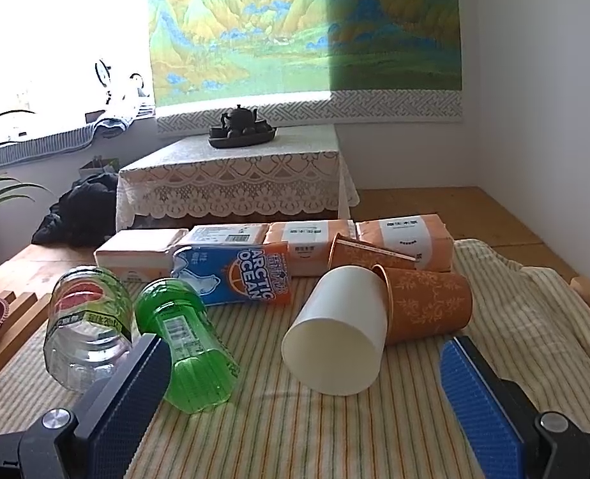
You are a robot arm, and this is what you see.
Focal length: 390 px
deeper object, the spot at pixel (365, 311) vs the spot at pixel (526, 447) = spot at pixel (365, 311)
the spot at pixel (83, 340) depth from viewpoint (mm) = 267
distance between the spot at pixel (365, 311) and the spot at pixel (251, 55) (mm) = 1623
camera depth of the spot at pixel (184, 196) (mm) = 1182
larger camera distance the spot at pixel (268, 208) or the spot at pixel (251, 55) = spot at pixel (251, 55)
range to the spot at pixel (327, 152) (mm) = 1097
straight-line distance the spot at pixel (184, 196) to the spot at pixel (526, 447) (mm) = 1198
